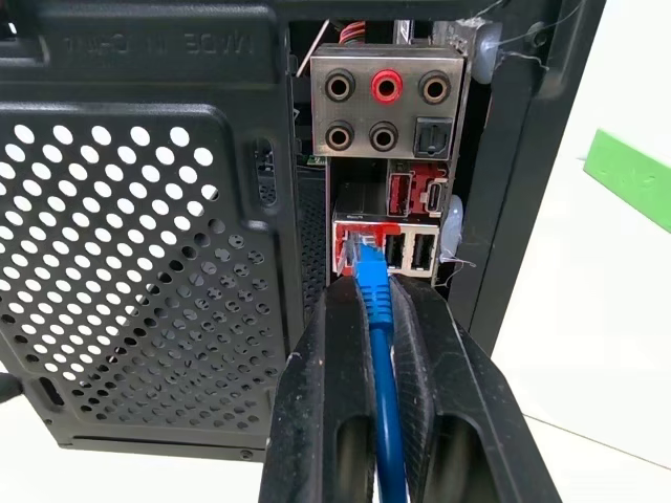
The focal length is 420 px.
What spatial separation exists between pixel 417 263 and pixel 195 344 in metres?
0.085

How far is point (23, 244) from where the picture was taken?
0.127m

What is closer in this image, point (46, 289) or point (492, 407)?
point (492, 407)

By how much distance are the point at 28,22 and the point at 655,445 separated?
0.981 ft

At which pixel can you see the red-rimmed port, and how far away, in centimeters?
(355,244), 12.7 centimeters

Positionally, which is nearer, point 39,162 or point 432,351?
point 432,351

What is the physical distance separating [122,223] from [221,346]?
0.057 meters

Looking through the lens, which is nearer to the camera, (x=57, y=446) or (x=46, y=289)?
(x=46, y=289)

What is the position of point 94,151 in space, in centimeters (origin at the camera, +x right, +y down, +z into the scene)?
(-6.2, -2.6, 10.7)

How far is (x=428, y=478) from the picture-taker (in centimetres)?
6.3

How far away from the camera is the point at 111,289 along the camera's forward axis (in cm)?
13.6

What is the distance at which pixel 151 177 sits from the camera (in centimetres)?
11.1

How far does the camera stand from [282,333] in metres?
0.146

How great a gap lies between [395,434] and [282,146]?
0.235 feet

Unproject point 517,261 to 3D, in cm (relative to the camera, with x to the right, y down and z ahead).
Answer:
(5.8, 0.3, 12.6)

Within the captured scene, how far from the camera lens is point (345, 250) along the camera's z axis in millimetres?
130

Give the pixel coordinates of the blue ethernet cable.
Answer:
(379, 357)

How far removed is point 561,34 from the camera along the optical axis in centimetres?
9.0

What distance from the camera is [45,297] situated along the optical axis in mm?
140
